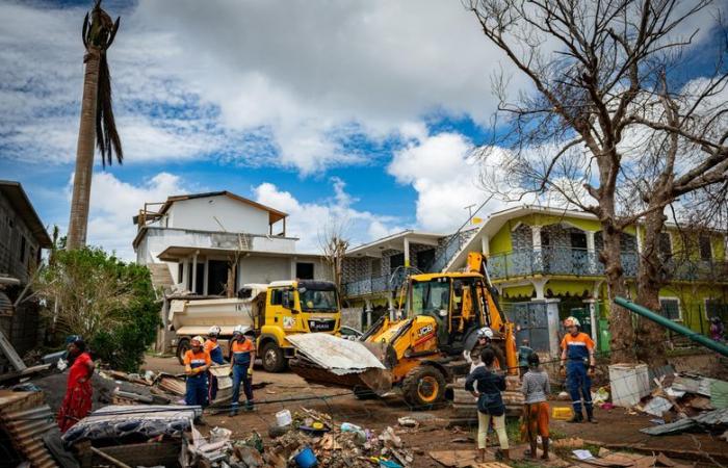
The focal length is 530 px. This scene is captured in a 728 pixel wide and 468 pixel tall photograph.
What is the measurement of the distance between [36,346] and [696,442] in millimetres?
16537

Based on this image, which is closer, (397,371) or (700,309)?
(397,371)

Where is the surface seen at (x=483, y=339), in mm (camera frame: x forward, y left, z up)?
(8172, -1832, -1624)

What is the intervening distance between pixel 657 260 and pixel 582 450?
6.94m

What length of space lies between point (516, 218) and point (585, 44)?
14.4 meters

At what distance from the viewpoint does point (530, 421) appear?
725cm

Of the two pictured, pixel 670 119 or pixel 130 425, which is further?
pixel 670 119

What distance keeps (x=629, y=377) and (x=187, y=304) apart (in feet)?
48.2

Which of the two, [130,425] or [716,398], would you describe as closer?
[130,425]

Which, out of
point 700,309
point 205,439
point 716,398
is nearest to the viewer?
point 205,439

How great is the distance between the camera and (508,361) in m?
11.9

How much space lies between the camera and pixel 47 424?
5949 millimetres

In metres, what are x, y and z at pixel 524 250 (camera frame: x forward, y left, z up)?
(21.73, -6.58, -0.66)

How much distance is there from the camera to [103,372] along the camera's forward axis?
11758 millimetres

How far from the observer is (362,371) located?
9.11 meters

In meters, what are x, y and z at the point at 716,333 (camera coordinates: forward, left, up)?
(19.23, -12.75, -3.60)

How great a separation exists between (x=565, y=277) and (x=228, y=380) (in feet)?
51.8

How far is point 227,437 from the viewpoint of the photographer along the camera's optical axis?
289 inches

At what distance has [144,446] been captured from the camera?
5.55 metres

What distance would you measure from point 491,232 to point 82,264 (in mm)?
17613

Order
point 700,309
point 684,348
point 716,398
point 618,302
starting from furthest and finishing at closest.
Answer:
1. point 700,309
2. point 684,348
3. point 716,398
4. point 618,302

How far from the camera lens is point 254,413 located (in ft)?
34.4

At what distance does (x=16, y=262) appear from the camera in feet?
49.8
